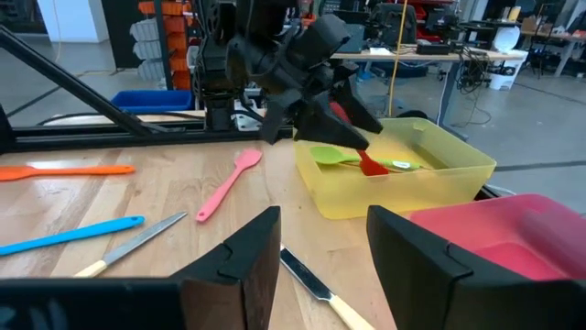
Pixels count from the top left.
If both were the same real size, which would look bigger in the photo: the cream-handled knife at pixel (x=318, y=291) or the pink spatula at pixel (x=251, y=155)?
the cream-handled knife
If the cream-handled knife at pixel (x=318, y=291) and the green utensil at pixel (x=328, y=156) were lined up directly in front of the lens without changing how far each is from it, which would stay fully visible, the green utensil at pixel (x=328, y=156) or the cream-handled knife at pixel (x=318, y=291)?
the cream-handled knife
Suppose a caption reads 'the red utensil at pixel (x=371, y=168) appears on the right side of the pink spatula at pixel (x=251, y=155)'. Is the caption in error?
no
If the image were displayed upside down on a monitor, which of the cream-handled knife at pixel (x=318, y=291) or the green utensil at pixel (x=328, y=156) would a viewer see further down the screen?
the green utensil
To push the pink spatula at pixel (x=251, y=155) toward the red utensil at pixel (x=371, y=168), which side of the pink spatula at pixel (x=251, y=155) does my hand go on, right or left, from the camera's view?
left
